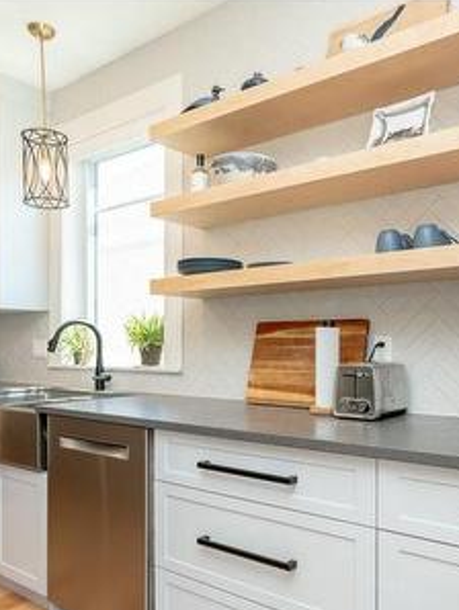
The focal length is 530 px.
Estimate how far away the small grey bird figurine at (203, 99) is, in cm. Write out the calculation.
Opposite edges: (182, 113), (220, 86)
True size: about 18.8 cm
Size in pixels = sqrt((220 - 182)^2 + (113 - 86)^2) = 47 px
Depth = focal length * true size / size in pixels = 530 * 18.8 / 47 = 212.0 cm
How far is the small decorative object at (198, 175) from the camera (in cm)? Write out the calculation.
Opposite edges: (200, 153), (200, 190)
True size: about 15.2 cm
Size in pixels = 190 - 153 = 37 px
Depth = focal length * true size / size in pixels = 530 * 15.2 / 37 = 217.7 cm
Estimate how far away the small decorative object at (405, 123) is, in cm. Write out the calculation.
Opposite edges: (366, 147), (435, 92)
True size: about 28.7 cm
Size in pixels = sqrt((435 - 366)^2 + (147 - 92)^2) = 88 px
Depth = focal length * true size / size in pixels = 530 * 28.7 / 88 = 172.9 cm
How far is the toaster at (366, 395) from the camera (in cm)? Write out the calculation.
Opposite edges: (334, 391), (409, 391)
True size: about 24.1 cm
Size in pixels = 409 - 334 = 75 px
Depth = focal length * true size / size in pixels = 530 * 24.1 / 75 = 170.3 cm
